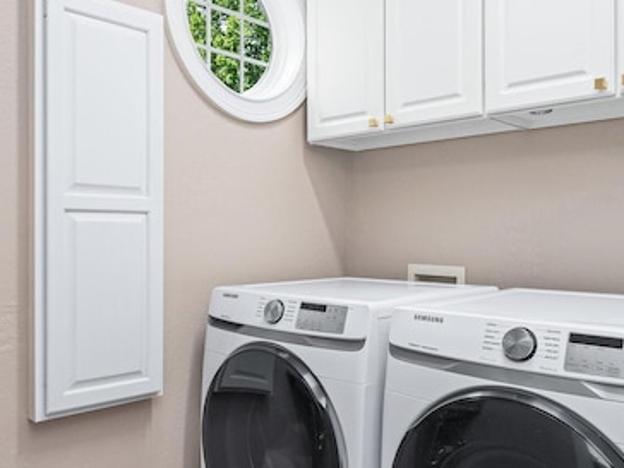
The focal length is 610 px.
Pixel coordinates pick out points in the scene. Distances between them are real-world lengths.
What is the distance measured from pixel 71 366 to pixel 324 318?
758 millimetres

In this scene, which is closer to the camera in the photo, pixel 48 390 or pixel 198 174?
pixel 48 390

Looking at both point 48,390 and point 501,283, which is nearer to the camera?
point 48,390

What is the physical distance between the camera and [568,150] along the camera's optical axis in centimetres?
207

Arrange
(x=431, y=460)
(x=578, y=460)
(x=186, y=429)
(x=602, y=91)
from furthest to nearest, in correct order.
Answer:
(x=186, y=429) → (x=602, y=91) → (x=431, y=460) → (x=578, y=460)

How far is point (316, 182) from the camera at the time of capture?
262cm

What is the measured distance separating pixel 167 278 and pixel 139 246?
205mm

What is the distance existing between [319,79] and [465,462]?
5.26 ft

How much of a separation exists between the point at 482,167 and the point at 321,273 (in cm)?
81

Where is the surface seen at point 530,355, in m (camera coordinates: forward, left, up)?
(1.25, -0.45, -0.25)

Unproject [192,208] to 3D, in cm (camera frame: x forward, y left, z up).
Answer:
(217, 42, 9)

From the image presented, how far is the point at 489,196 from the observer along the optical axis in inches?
89.5

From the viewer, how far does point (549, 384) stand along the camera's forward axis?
48.3 inches

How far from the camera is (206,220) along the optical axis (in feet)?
7.25

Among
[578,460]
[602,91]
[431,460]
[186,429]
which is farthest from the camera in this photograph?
[186,429]

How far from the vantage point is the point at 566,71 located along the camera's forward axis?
1.75m

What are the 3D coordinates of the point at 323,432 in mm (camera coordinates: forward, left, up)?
(1637, -30, -533)

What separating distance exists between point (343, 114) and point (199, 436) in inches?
51.5

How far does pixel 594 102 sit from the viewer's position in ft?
5.74

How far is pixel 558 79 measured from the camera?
5.80 feet

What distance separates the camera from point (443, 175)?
7.93ft

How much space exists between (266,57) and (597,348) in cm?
186

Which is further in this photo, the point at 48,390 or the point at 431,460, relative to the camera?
the point at 48,390
